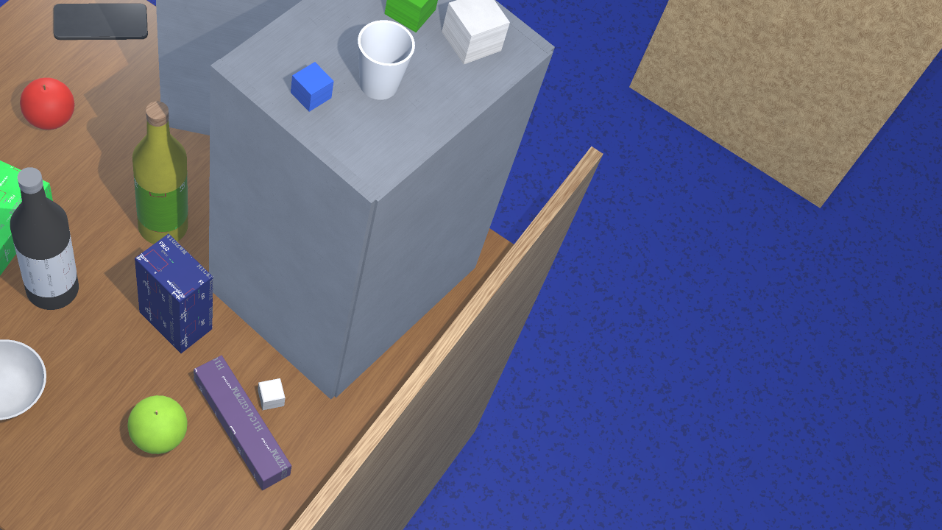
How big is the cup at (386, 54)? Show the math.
Actual span ≈ 8.9 cm
Opposite edges: (385, 20), (388, 98)
Span in the image = sqrt((388 - 385)^2 + (98 - 20)^2) = 78 px
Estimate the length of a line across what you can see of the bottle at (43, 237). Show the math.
Actual span ≈ 7.4 cm
Opposite edges: (14, 244), (69, 232)
Span in the image = sqrt((69 - 14)^2 + (244 - 232)^2) = 56 px
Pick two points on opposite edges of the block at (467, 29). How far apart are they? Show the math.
Actual span ≈ 7.7 cm
Opposite edges: (446, 37), (504, 15)
Span in the image = sqrt((504 - 446)^2 + (37 - 15)^2) = 62 px
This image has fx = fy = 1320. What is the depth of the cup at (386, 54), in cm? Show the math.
Depth = focal length * actual span / span in the image = 1320 * 8.9 / 78 = 150.6 cm
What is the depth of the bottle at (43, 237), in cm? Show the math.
Depth = focal length * actual span / span in the image = 1320 * 7.4 / 56 = 174.4 cm
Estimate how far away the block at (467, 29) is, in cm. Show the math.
Depth = focal length * actual span / span in the image = 1320 * 7.7 / 62 = 163.9 cm
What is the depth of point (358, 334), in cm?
181.4
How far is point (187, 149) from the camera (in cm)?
212.6
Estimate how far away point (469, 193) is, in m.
1.78
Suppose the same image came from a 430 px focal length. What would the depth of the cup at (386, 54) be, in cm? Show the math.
Depth = focal length * actual span / span in the image = 430 * 8.9 / 78 = 49.1 cm
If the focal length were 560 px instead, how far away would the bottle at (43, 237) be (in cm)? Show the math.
Depth = focal length * actual span / span in the image = 560 * 7.4 / 56 = 74.0 cm
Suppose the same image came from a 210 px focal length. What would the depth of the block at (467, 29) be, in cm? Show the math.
Depth = focal length * actual span / span in the image = 210 * 7.7 / 62 = 26.1 cm
